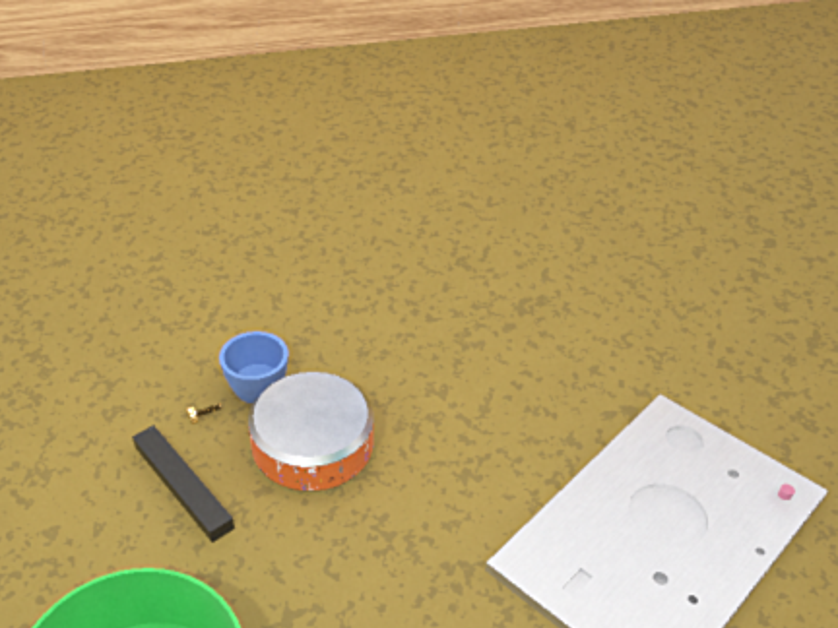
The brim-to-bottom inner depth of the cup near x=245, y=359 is 2.6 cm.
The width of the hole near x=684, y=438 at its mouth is 2.5 cm.
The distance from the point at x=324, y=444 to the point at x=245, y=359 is 12.1 cm.
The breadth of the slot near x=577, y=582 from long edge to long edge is 0.9 cm.
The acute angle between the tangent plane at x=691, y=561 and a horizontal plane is 0°.
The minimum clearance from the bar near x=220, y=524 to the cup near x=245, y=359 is 6.1 cm.
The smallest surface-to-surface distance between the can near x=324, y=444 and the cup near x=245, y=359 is 0.4 cm.
